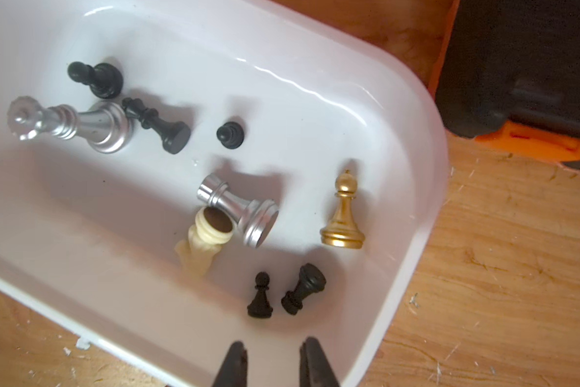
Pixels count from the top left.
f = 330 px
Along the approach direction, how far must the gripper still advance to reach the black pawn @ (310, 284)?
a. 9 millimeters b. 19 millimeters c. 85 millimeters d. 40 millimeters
c
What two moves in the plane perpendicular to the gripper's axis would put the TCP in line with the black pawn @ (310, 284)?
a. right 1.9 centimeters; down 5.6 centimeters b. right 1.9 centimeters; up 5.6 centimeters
a
